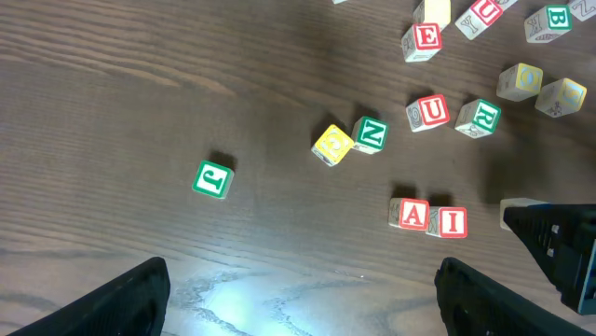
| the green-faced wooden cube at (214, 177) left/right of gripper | left |
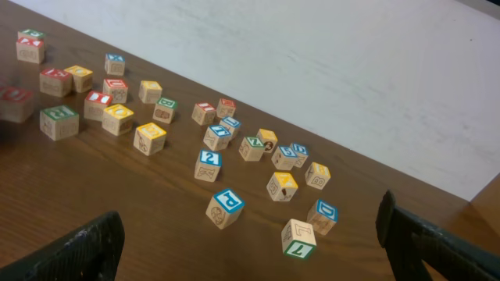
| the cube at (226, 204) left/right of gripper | left |
